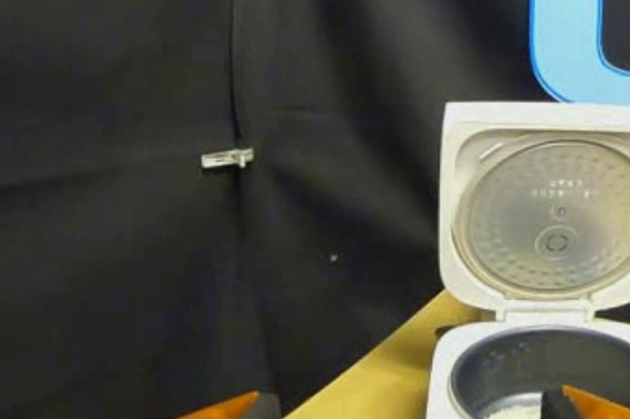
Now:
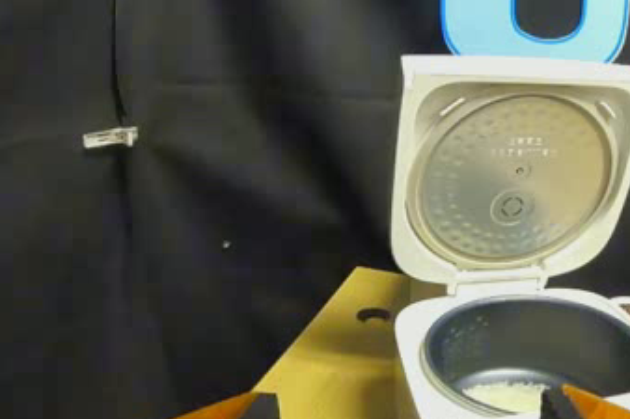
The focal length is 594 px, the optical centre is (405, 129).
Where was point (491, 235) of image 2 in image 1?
[537, 268]
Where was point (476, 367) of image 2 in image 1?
[514, 389]
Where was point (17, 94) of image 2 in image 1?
[137, 120]
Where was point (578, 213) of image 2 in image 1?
[626, 250]
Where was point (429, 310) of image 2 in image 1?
[468, 334]
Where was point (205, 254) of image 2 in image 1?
[314, 267]
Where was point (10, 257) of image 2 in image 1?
[126, 262]
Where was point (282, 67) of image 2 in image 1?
[385, 97]
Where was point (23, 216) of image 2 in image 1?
[140, 227]
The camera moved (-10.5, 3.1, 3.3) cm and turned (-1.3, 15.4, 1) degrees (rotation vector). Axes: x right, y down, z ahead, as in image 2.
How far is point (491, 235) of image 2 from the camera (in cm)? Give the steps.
Same point in image 1: (537, 268)
Lens distortion: too large to triangulate
Depth ≈ 56.6 cm
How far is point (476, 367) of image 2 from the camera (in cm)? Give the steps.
Same point in image 1: (514, 389)
Lens distortion: too large to triangulate
Depth ≈ 56.1 cm
